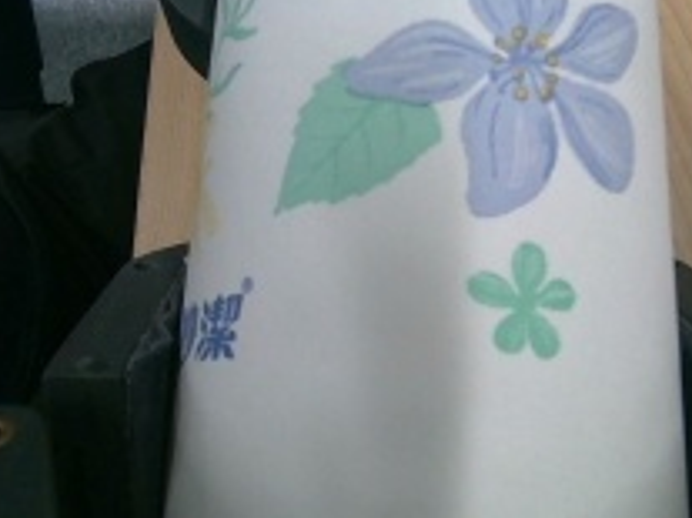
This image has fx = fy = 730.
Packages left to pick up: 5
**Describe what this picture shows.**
A white item printed with blue-purple and green flowers, a green leaf and some blue lettering sits between the dark jaws of a gripper, with a light wood-coloured surface behind it.

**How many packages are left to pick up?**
There are 5 packages left to pick up.

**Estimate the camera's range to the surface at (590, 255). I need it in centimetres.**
6.7 centimeters.

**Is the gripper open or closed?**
Open, jaws wide apart

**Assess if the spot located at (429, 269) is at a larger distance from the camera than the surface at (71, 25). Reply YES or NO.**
NO.

